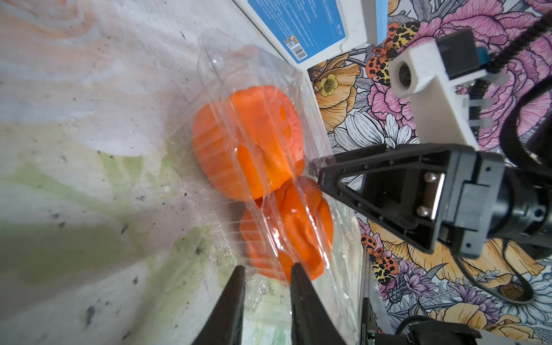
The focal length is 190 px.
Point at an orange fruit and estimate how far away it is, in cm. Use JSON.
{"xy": [259, 119], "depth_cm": 10.8}
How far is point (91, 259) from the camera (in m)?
0.077
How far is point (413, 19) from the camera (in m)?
0.502
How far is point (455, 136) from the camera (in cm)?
14.3
